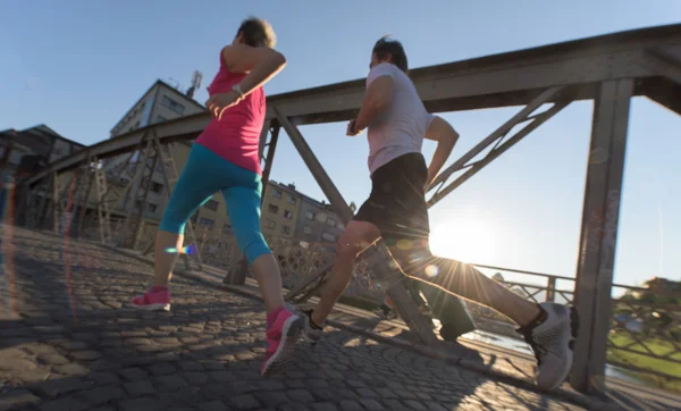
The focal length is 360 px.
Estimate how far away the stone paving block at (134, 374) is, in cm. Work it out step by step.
Endpoints: (120, 375), (146, 373)
Actual span ~ 10.9 cm
Span in pixels = sqrt((146 - 120)**2 + (375 - 373)**2) = 26 px
Distance = focal length * actual span / span in pixels = 360 * 10.9 / 26 = 150.9 cm
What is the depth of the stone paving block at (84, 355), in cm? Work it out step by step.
Endpoints: (69, 355), (100, 353)
Actual span ~ 13.5 cm
Span in pixels = sqrt((100 - 69)**2 + (355 - 353)**2) = 31 px
Distance = focal length * actual span / span in pixels = 360 * 13.5 / 31 = 156.8 cm
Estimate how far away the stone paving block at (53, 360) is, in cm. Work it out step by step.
Endpoints: (38, 359), (65, 358)
Actual span ~ 11.0 cm
Span in pixels = sqrt((65 - 38)**2 + (359 - 358)**2) = 27 px
Distance = focal length * actual span / span in pixels = 360 * 11.0 / 27 = 146.7 cm
